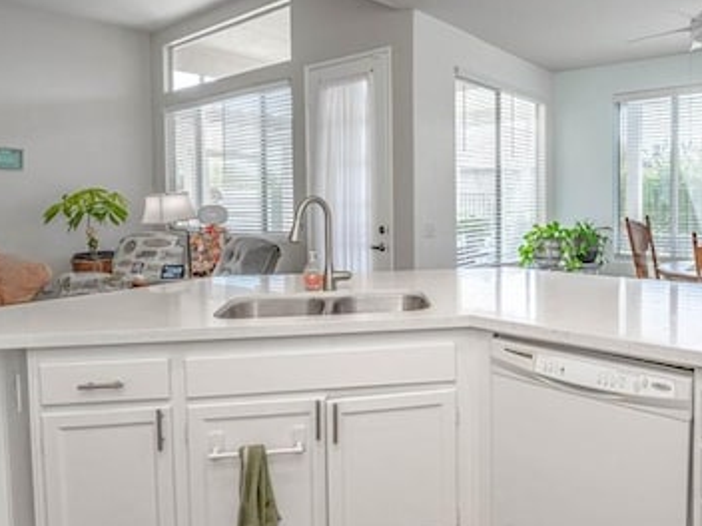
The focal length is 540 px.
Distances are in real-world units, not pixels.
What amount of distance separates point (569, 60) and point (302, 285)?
409 cm

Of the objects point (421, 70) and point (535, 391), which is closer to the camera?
point (535, 391)

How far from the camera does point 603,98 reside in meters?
5.10

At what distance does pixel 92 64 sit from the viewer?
6.27m

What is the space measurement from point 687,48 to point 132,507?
5057 mm

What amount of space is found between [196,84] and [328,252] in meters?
4.61

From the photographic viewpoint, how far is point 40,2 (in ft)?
18.6

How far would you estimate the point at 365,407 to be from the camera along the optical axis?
172 cm

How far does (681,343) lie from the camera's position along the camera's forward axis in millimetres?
1265

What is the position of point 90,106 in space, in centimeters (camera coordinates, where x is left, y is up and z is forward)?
(279, 176, 631)

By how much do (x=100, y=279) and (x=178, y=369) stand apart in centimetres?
412

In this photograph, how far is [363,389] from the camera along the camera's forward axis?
1720 millimetres

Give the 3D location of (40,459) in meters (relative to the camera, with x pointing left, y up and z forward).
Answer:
(0.86, -0.55, 1.77)

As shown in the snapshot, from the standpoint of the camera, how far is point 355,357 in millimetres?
1695

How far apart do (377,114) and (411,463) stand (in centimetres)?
281

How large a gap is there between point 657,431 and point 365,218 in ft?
9.99

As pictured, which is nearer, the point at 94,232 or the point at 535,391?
the point at 535,391

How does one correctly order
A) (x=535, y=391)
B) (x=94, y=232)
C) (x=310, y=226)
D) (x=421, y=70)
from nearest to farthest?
1. (x=535, y=391)
2. (x=421, y=70)
3. (x=310, y=226)
4. (x=94, y=232)

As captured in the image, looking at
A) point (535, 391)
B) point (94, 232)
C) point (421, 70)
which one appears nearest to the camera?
point (535, 391)

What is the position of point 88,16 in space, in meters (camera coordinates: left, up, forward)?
(2.75, 2.67, 6.05)

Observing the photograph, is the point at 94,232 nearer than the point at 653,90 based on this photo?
No

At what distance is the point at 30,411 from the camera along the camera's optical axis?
176 centimetres

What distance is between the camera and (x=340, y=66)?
166 inches
